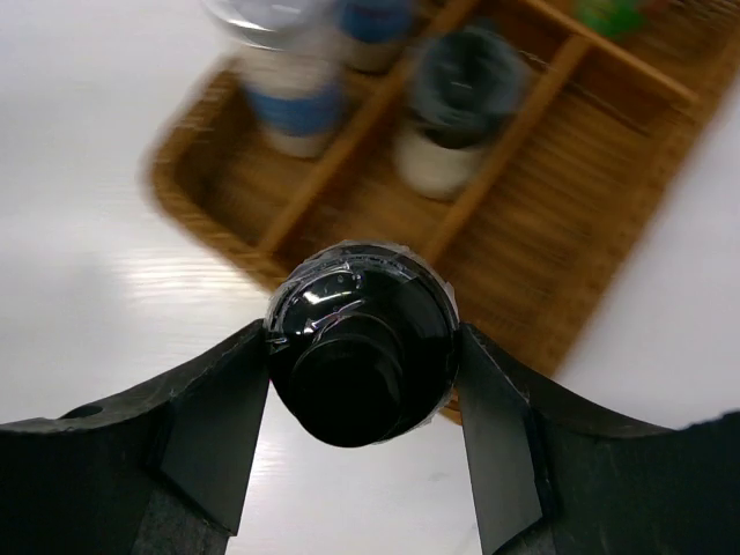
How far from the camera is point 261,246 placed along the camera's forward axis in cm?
28.6

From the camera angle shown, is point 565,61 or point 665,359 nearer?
point 565,61

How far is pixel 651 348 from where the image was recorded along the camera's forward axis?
338mm

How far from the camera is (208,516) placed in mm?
95

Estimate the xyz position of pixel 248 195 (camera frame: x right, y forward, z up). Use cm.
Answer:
(-9.9, 34.4, 6.0)

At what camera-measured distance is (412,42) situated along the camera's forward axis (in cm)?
34.3

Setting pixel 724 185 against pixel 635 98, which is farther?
pixel 724 185

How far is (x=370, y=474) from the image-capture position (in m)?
0.323

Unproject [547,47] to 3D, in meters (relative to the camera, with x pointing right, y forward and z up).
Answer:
(0.127, 0.341, 0.172)

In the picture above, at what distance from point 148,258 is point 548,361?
29.3 centimetres

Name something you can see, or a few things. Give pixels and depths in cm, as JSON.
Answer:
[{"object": "squat black-capped bottle", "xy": [361, 340], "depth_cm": 10.8}, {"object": "wicker basket", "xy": [555, 186], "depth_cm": 34.9}]

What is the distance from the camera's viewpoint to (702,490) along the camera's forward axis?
0.128 feet

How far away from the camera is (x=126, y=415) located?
0.238 feet

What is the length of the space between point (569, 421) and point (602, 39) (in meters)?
0.327

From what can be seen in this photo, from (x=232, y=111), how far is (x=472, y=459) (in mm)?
286

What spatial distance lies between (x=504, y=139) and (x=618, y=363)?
18.6cm

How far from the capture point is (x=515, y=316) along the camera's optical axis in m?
0.333

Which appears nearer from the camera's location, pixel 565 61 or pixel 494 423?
pixel 494 423
